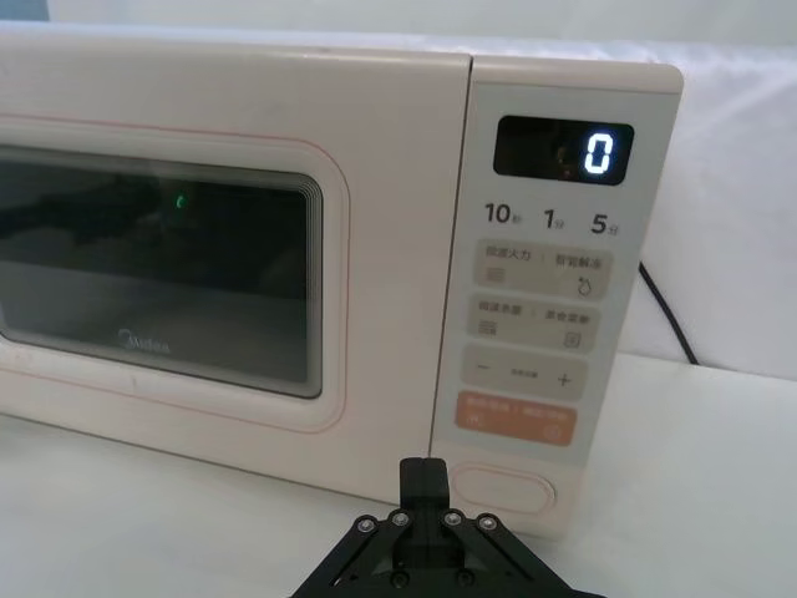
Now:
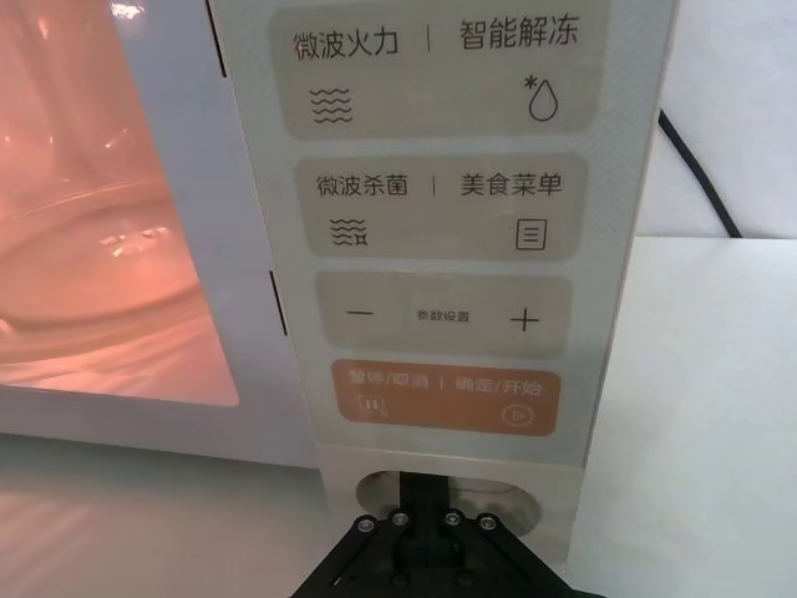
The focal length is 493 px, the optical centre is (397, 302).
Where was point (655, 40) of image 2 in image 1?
[630, 273]
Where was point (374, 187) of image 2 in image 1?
[505, 309]
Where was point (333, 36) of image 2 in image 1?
[503, 250]
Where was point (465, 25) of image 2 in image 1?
[558, 256]
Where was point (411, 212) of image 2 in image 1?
[520, 322]
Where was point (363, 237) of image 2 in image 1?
[494, 330]
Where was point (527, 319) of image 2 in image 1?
[565, 379]
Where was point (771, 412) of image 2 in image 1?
[703, 481]
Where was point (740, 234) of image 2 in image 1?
[696, 361]
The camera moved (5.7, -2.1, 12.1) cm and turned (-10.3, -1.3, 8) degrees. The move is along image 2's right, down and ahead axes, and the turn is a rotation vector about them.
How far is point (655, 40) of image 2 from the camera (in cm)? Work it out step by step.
Match in image 1: (630, 273)
Lens distortion: small
Without the rotation = (630, 273) rotated by (10.3, 1.3, -8) degrees = (639, 147)
Disparity in y = 147 − 40 = 107 px
Pixels from centre = 147 − 302 = -155 px
Depth = (focal length × move down − pixels from centre × move ahead) ÷ disparity = (493 × (-2.1) − (-155) × 12.1) ÷ 107 = (-1035.3 − (-1875.5)) ÷ 107 = 840.2 ÷ 107 = 7.9 cm
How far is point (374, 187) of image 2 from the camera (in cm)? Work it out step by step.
Match in image 1: (505, 309)
Lens distortion: small
Without the rotation = (505, 309) rotated by (10.3, 1.3, -8) degrees = (512, 203)
Disparity in x = 512 − 374 = 138 px
Pixels from centre = 512 − 397 = 115 px
Depth = (focal length × move right − pixels from centre × move ahead) ÷ disparity = (493 × 5.7 − 115 × 12.1) ÷ 138 = (2810.1 − 1391.5) ÷ 138 = 1418.6 ÷ 138 = 10.3 cm
